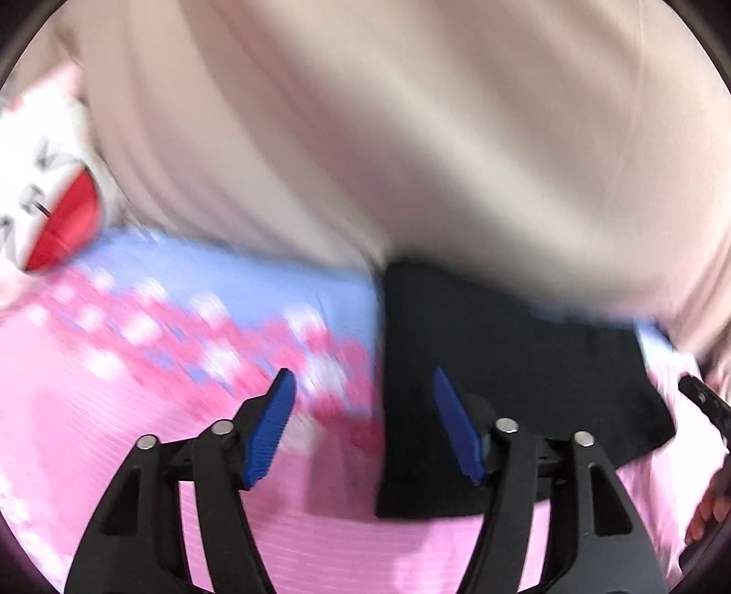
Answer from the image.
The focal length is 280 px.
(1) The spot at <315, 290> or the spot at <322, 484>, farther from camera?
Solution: The spot at <315, 290>
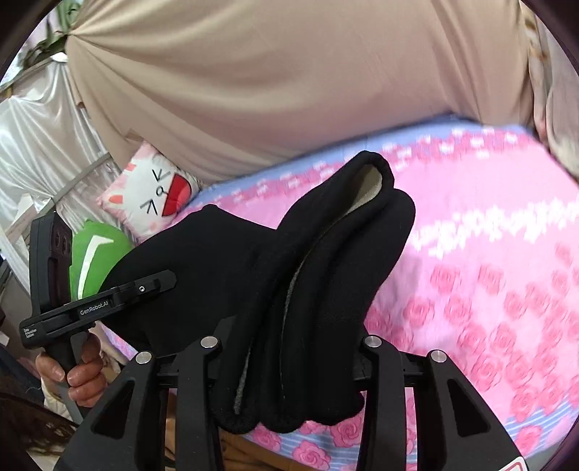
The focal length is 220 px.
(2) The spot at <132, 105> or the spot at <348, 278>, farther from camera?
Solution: The spot at <132, 105>
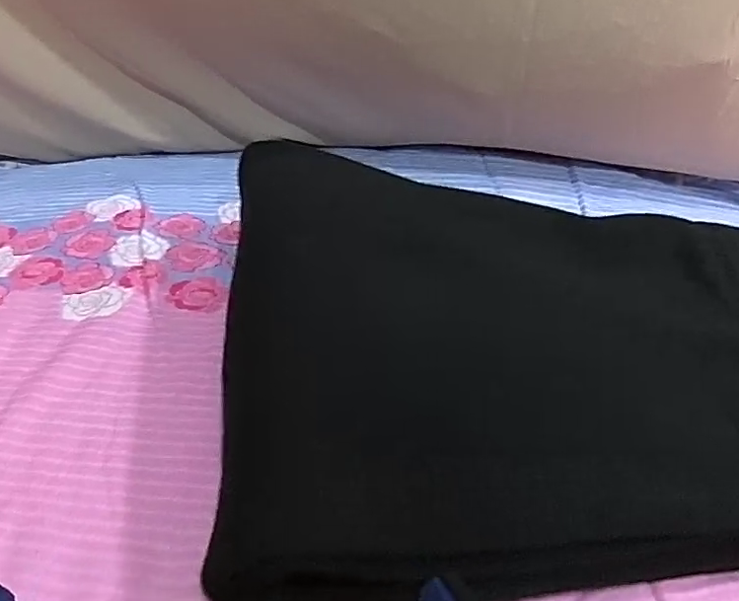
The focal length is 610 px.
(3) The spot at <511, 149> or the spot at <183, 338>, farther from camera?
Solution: The spot at <511, 149>
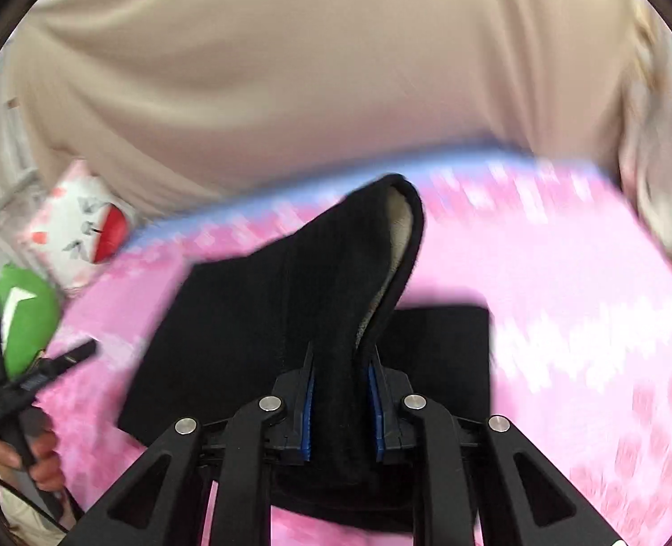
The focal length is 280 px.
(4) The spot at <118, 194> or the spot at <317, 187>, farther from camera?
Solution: The spot at <118, 194>
